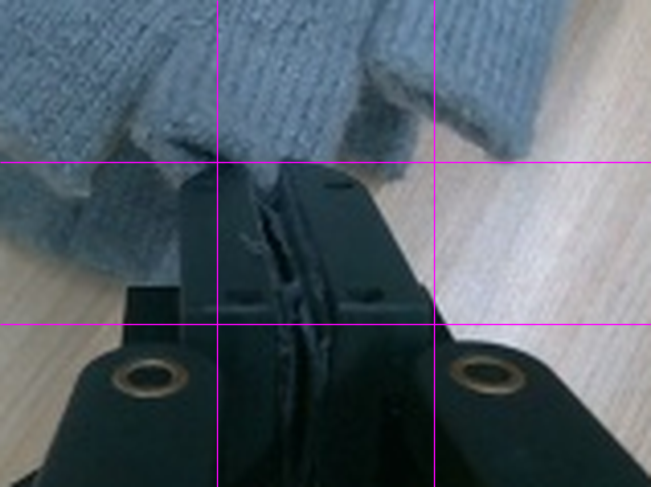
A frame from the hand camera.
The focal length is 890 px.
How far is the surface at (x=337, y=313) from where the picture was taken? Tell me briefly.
I'd estimate 8.5 cm.
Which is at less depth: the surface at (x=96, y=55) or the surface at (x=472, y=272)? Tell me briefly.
The surface at (x=96, y=55) is closest.
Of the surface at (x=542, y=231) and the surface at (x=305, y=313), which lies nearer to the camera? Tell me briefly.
I'd say the surface at (x=305, y=313).
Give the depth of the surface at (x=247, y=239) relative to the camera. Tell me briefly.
Its depth is about 9.6 cm.
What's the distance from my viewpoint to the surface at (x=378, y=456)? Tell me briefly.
It's about 8.8 cm away.
